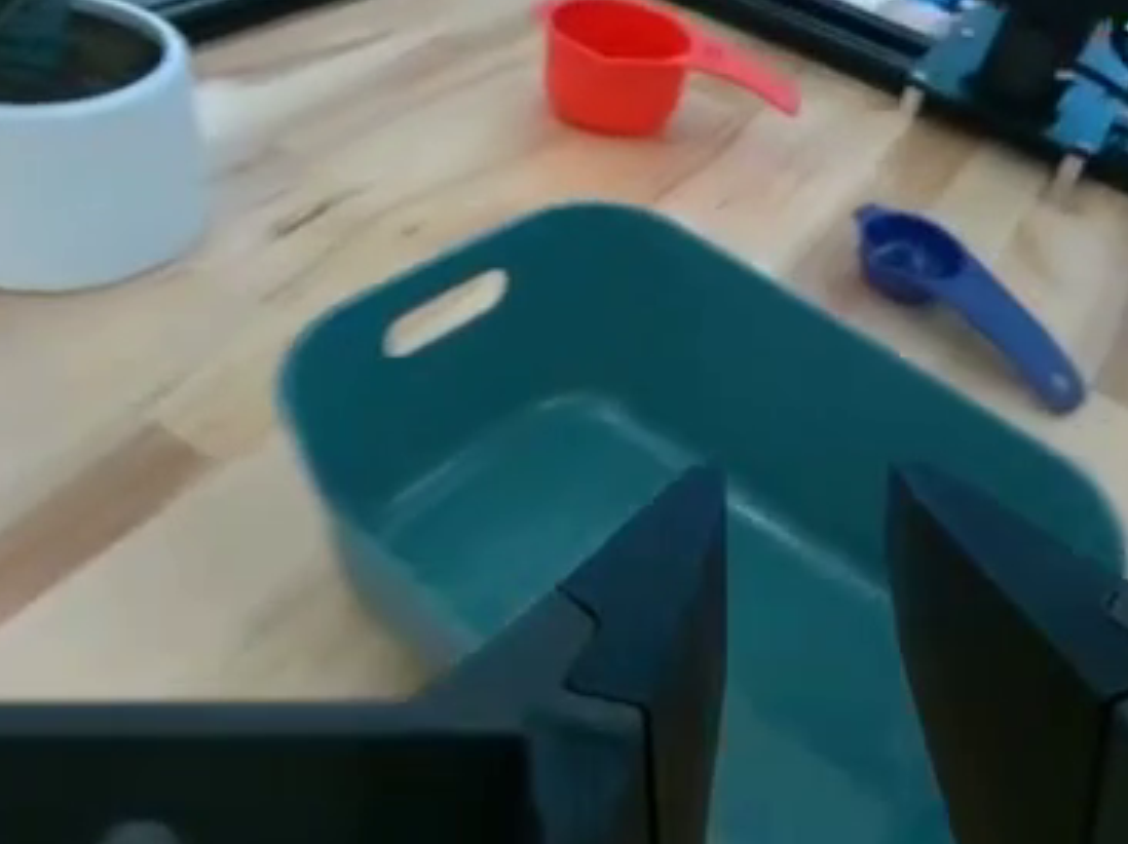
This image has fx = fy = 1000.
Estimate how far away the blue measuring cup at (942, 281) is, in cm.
48.9
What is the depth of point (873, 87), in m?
0.746
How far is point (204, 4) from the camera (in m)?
0.582
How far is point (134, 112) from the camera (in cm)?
36.9
